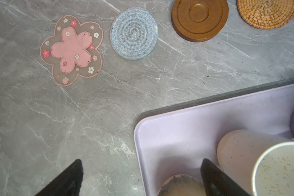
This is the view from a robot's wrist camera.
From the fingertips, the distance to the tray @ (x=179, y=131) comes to 16.3 centimeters.
